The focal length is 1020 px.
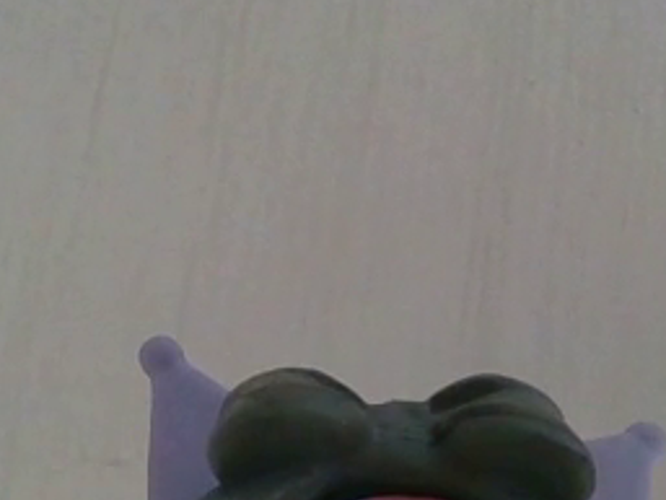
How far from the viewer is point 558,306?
0.140 metres

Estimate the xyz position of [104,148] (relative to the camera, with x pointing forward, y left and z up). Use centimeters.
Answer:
(14.9, 3.2, 1.4)

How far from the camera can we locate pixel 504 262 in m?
0.142

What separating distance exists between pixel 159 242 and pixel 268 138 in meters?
0.021

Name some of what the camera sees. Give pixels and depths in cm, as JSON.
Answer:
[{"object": "shelf", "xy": [623, 73], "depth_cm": 15.0}]

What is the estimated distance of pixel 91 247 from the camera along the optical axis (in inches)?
5.70

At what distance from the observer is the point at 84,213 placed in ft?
0.480

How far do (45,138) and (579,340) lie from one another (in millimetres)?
81

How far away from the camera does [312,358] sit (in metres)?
0.139

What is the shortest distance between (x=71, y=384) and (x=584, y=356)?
0.070m

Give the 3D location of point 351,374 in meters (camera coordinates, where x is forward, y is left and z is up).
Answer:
(0.138, -0.003, -0.017)

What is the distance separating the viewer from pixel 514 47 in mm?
152

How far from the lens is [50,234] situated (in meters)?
0.146

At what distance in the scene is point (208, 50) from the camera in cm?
15.3

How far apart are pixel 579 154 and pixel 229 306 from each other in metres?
0.054
